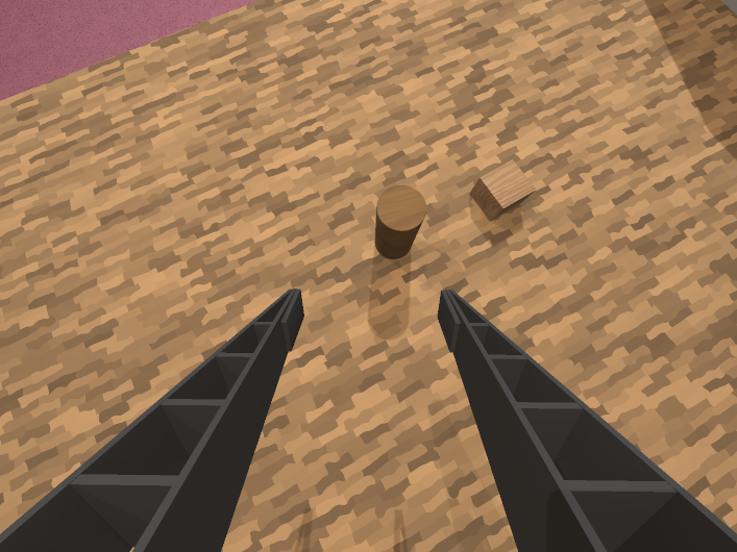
Depth reading at the block seen at 501,190? Use meters. Roughly is fine. roughly 0.28 m
Distance of the cylinder seen at 398,220 from camera < 0.3 m? Reply YES or NO. YES
The point at 643,206: more than 0.45 m from the lens or not? Reply YES or NO. NO
What depth would a depth sensor at the camera report for the point at 640,294? Use meters. Roughly is fine. roughly 0.28 m
Camera-wise, the point at 366,406 or the point at 156,199, which is closer? the point at 366,406
Find the depth of the point at 336,343. Use meters. Roughly is fine. roughly 0.27 m
At what distance from the camera does the point at 442,47 appear? Use meters. Roughly is fine. roughly 0.36 m
what's the real distance the cylinder seen at 398,220 to the point at 123,331
Use meters. Roughly is fine. roughly 0.30 m
